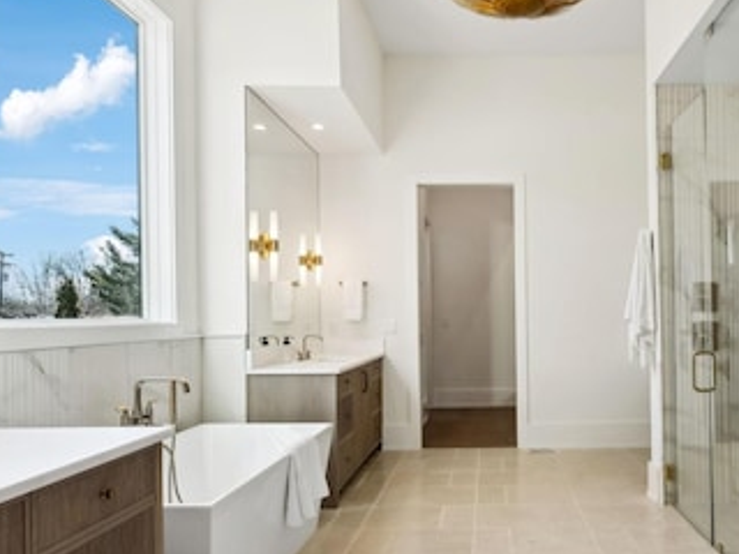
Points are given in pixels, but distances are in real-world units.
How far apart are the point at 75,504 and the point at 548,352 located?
15.5 feet

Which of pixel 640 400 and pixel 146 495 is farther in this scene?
pixel 640 400

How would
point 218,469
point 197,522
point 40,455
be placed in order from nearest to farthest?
point 40,455
point 197,522
point 218,469

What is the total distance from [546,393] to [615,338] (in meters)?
0.79

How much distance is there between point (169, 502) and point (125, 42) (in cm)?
266

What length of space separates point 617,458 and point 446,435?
74.8 inches

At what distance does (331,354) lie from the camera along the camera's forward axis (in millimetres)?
6189

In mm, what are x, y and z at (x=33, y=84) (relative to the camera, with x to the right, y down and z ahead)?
(-1506, -879, 3522)

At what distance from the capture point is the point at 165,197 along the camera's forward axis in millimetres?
4380

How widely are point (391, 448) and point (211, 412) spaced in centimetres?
195

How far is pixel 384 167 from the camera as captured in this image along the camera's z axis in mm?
6197

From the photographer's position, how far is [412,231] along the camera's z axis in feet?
20.0

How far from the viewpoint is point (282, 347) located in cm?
537

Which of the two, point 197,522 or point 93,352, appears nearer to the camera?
point 197,522

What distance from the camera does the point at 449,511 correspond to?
13.5ft

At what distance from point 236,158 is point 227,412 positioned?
5.43 ft

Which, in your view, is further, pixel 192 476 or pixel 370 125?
pixel 370 125

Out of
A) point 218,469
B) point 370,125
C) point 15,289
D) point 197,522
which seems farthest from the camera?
point 370,125

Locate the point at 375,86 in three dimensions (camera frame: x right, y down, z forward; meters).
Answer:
(0.09, -1.57, 5.79)

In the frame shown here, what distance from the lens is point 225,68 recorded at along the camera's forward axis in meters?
4.67

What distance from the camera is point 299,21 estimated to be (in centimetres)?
463

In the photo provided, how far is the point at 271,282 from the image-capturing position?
201 inches

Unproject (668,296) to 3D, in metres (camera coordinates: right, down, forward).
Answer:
(1.89, 0.12, 4.02)
